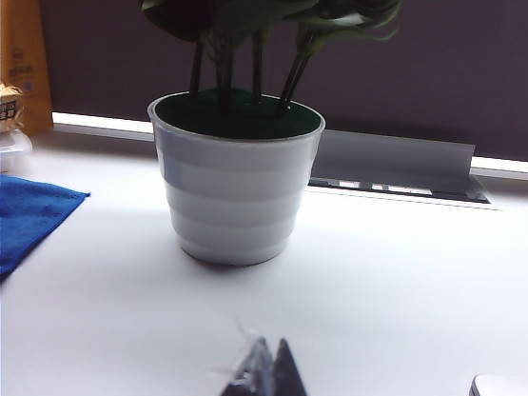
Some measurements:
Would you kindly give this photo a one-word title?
Houseplant
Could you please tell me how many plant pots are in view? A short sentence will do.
There is one plant pot in view.
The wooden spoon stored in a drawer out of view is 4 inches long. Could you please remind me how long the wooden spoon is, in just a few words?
4 inches long
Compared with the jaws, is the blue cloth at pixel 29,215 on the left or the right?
Left.
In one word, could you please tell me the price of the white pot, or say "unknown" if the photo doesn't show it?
Unknown
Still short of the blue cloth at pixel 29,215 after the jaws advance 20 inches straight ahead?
No.
